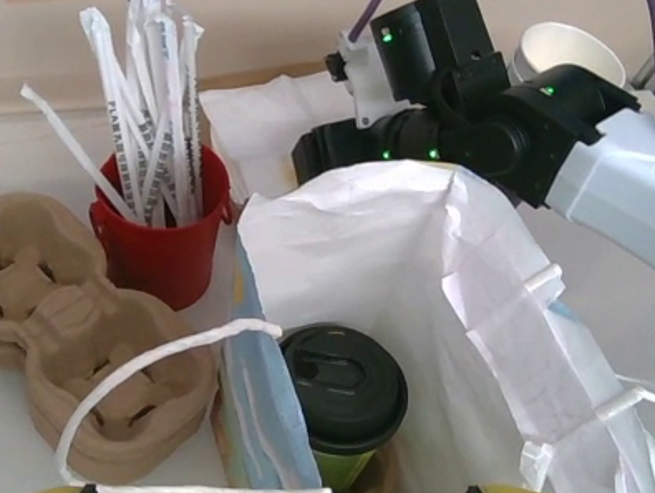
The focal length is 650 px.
deeper object, point (201, 472) vs point (531, 163) ... Point (201, 472).
farther from lens, point (67, 304) or point (579, 299) ... Point (579, 299).
point (551, 439) range from camera ... 29 centimeters.
point (471, 367) observed depth ... 34 centimeters.
estimated 3D distance, point (67, 304) to point (531, 163) ... 30 centimeters.
point (291, 274) camera distance ... 36 centimeters.
